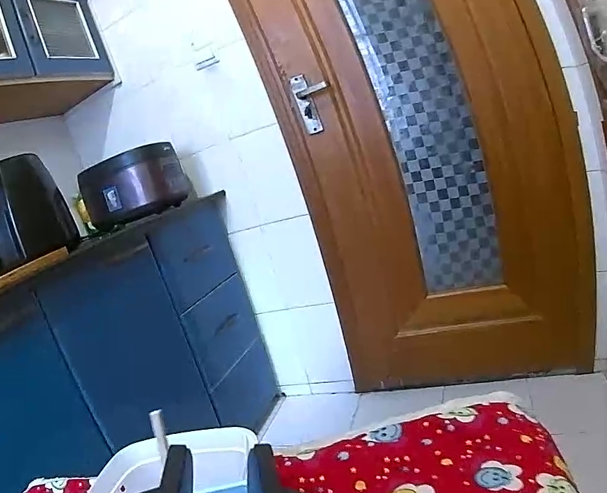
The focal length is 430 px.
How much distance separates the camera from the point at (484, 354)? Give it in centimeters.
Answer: Approximately 126.1 centimeters.
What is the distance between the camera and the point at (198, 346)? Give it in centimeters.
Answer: Its depth is about 113.1 centimeters.
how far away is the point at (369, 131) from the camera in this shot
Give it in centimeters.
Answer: 119.5 centimeters or so.
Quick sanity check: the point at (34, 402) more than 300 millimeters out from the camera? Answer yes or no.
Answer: Yes.
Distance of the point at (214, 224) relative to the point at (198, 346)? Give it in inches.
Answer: Somewhere around 16.1 inches.
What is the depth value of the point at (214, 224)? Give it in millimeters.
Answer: Approximately 1342 millimeters.
